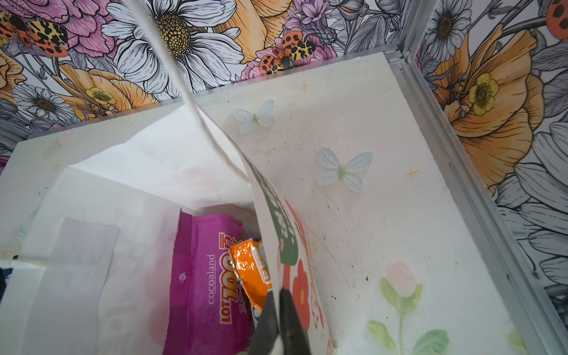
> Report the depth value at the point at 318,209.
Somewhere near 38.0 cm.
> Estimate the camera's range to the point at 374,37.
I'd say 51.4 cm.
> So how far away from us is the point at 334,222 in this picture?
About 36.4 cm.
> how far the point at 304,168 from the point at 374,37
Estimated: 39.1 cm.
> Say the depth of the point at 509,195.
That's 34.3 cm.
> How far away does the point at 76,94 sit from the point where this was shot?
Its depth is about 55.5 cm.
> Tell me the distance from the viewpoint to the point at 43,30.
It's roughly 42.7 cm from the lens.
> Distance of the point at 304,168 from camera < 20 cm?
No.
